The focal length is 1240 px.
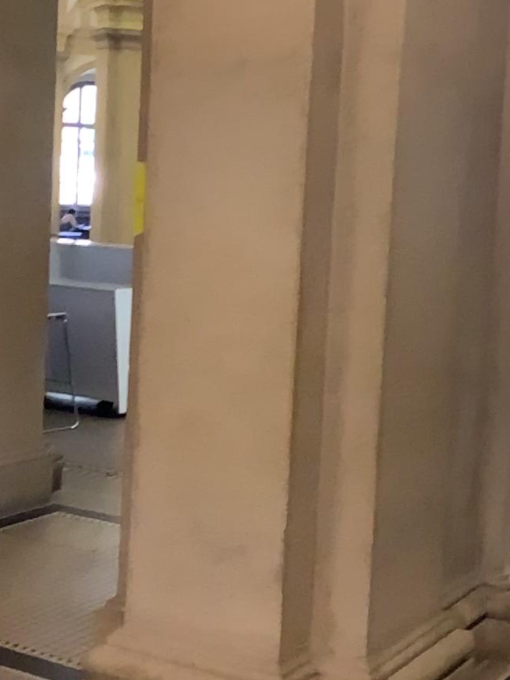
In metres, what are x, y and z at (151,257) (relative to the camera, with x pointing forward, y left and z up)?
(3.58, 0.30, 0.24)

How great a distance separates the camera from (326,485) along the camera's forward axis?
11.3ft

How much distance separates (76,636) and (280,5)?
228cm

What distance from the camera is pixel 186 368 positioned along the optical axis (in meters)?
3.55

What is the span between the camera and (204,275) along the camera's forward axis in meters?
3.49

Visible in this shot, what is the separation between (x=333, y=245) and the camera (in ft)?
11.3

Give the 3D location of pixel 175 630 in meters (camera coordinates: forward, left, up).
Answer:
(3.62, 0.23, -0.83)

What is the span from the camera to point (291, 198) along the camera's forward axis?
3.34m

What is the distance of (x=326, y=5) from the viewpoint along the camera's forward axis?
11.1 ft

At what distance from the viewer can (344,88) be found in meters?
3.41

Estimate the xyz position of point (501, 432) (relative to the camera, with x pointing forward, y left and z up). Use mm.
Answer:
(4352, -870, -325)

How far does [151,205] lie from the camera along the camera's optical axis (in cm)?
357

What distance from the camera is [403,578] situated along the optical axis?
376 centimetres
